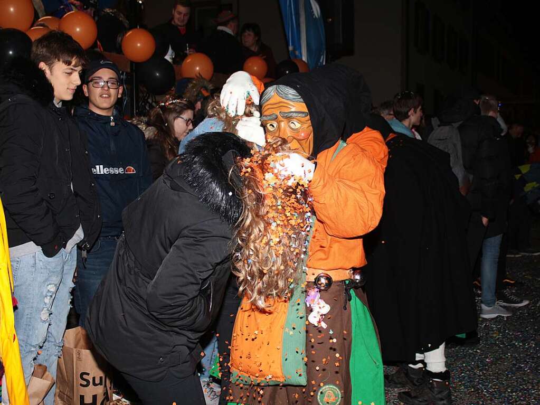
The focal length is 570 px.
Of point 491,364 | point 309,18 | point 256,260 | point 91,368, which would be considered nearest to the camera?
point 256,260

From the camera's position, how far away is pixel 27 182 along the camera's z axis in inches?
112

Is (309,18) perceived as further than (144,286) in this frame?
Yes

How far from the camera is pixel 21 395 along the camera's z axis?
6.55 feet

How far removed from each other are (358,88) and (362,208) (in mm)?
629

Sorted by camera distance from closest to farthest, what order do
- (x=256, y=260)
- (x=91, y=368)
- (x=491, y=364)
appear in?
(x=256, y=260)
(x=91, y=368)
(x=491, y=364)

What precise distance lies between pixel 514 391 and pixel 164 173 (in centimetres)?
322

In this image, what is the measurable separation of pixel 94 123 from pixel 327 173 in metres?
2.09

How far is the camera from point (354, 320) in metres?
2.40

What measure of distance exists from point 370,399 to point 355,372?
13 cm

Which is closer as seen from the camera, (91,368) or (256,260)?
(256,260)

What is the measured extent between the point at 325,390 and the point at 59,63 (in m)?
2.29

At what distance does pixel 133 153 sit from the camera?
373 centimetres

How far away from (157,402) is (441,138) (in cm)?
383

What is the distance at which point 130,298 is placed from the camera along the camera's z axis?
209cm

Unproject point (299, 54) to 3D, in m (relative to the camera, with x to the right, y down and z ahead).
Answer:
(0.45, -2.32, 8.85)

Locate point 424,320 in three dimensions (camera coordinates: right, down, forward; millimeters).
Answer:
(994, 756, 3631)

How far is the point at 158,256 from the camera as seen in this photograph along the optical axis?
2.00 metres

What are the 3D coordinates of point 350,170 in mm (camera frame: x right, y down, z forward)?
(318, -128, 2238)

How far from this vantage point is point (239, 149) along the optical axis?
207cm

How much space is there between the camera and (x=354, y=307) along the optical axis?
2.42 meters

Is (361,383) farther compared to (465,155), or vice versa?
(465,155)

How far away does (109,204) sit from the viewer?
352 centimetres
